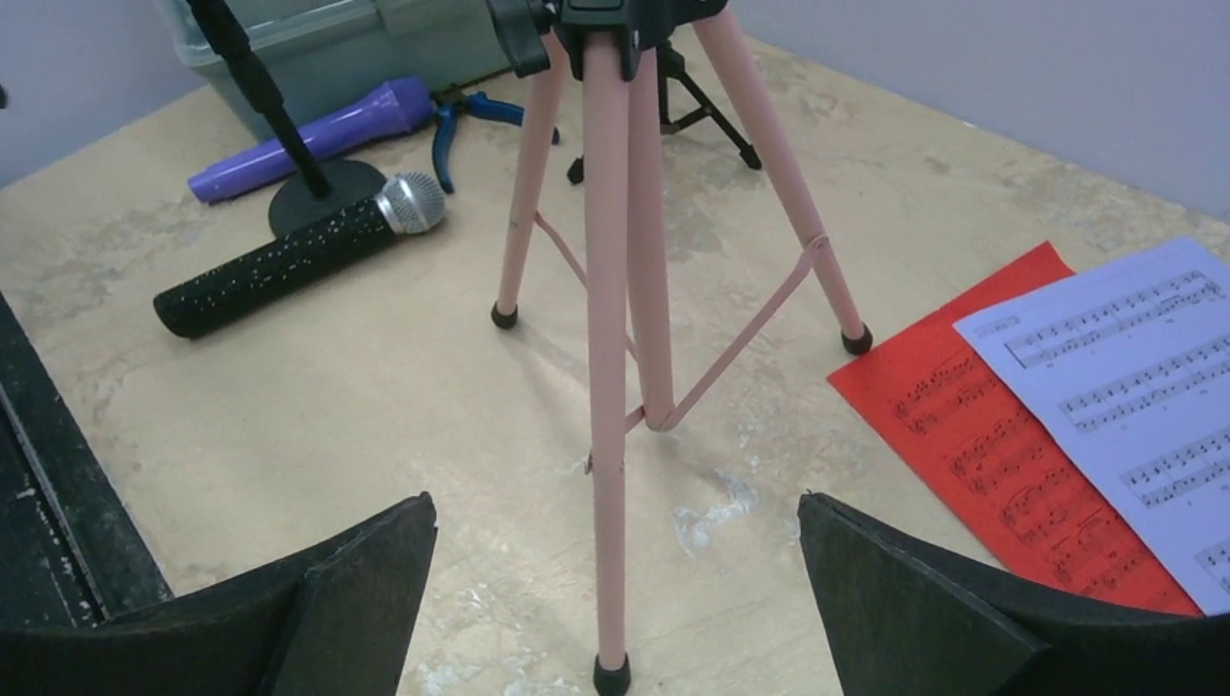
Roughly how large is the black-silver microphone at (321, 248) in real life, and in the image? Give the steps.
Real span ≈ 23.3 cm
Endpoints: (166, 326), (439, 189)
Apparent span = sqrt((439 - 166)^2 + (326 - 189)^2) = 305 px
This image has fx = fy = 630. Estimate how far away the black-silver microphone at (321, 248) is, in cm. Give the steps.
Distance = focal length * real span / apparent span = 630 * 23.3 / 305 = 48.1 cm
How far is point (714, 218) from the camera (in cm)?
52.5
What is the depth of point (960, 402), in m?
0.41
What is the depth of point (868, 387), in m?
0.42
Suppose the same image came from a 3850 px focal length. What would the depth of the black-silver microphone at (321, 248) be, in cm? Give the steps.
Distance = focal length * real span / apparent span = 3850 * 23.3 / 305 = 294.1 cm
